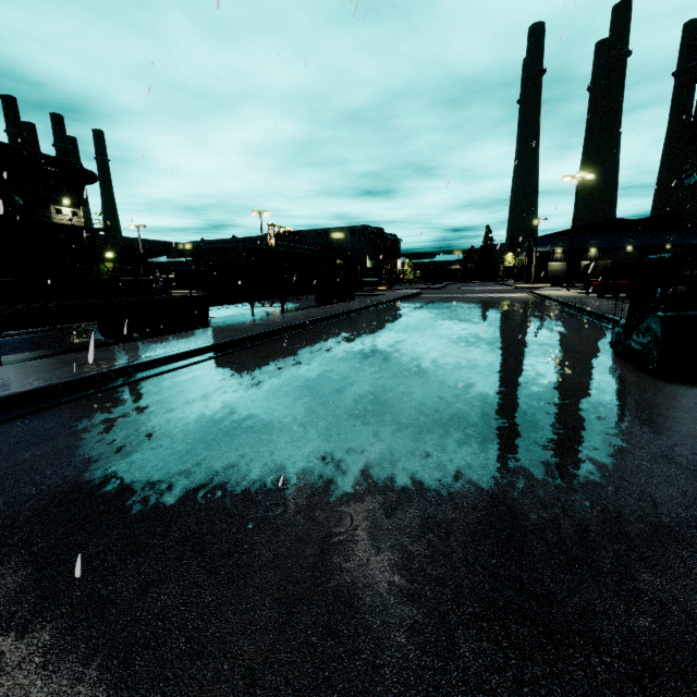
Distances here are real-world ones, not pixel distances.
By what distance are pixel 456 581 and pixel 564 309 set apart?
66.6ft

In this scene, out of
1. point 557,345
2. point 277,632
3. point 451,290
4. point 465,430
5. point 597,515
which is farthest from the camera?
point 451,290

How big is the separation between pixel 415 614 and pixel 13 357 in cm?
1400

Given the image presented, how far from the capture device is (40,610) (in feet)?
6.93

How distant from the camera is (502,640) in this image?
187cm

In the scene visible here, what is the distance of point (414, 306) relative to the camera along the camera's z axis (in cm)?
2367

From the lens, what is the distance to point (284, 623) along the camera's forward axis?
78.5 inches

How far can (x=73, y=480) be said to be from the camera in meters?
3.52

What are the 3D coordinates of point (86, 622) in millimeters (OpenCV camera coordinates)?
(-1527, 1596, 2031)

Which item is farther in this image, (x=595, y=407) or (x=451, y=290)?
(x=451, y=290)

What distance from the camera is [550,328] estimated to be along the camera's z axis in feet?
41.3

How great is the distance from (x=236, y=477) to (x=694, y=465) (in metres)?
4.59

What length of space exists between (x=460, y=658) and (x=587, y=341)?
1050 centimetres

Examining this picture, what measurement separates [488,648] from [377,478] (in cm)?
167

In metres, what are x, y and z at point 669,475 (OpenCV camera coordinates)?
(3.08, 1.22, 3.34)

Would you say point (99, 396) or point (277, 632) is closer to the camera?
point (277, 632)

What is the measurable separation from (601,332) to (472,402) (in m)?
8.85

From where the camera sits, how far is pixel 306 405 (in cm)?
546

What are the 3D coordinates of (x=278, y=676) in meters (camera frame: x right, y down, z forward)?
(-0.35, 1.63, 1.73)

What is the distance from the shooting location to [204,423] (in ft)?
16.0

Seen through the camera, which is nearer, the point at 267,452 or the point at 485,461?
the point at 485,461

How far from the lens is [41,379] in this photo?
639 centimetres

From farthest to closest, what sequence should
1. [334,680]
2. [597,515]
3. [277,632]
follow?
[597,515]
[277,632]
[334,680]
